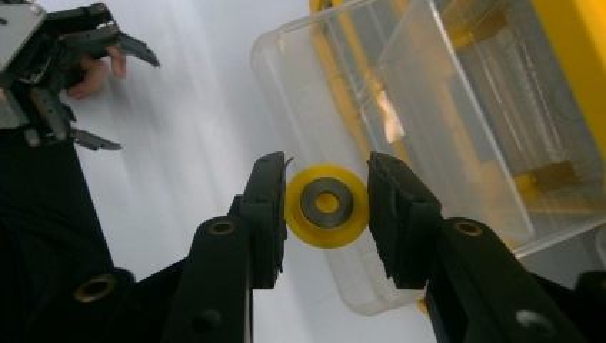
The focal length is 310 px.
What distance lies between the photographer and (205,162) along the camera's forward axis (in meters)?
0.404

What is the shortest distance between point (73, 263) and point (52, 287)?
1.40 inches

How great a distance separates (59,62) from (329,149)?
301 mm

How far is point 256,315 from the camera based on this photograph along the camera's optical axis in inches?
15.45

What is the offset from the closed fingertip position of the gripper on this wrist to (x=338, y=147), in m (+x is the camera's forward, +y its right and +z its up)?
(0.302, 0.038, 0.038)

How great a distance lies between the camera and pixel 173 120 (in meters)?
0.406

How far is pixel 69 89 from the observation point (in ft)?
1.122

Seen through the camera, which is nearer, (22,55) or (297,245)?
(22,55)

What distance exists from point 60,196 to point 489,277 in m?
0.538

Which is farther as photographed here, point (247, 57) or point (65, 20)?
point (247, 57)

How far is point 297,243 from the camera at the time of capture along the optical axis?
40.4cm

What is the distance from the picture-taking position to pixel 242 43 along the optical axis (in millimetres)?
421

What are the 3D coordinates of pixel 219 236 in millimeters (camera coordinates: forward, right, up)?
(68, -18, -14)

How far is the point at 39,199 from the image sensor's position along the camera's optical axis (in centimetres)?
43.6

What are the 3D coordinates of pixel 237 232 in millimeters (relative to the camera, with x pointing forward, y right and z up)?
(70, -15, -14)

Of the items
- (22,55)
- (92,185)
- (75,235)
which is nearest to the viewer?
(22,55)

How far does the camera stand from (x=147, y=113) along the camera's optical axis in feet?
1.325

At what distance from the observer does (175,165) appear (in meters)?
0.401

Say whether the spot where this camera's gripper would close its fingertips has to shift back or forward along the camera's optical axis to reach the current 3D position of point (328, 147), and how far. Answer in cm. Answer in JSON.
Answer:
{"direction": "forward", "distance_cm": 30.1}

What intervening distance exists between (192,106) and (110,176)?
0.446ft

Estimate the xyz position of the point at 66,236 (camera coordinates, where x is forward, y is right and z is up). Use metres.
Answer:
(0.434, -0.332, -0.092)

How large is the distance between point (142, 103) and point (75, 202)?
179 mm

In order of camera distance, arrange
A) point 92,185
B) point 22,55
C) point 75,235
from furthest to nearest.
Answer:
1. point 75,235
2. point 92,185
3. point 22,55

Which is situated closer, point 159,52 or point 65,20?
point 65,20

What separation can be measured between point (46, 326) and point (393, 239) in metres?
0.072

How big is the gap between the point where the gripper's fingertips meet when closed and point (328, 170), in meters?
0.017

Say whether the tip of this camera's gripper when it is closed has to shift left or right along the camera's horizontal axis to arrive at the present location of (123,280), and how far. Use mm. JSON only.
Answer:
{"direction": "left", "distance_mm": 43}
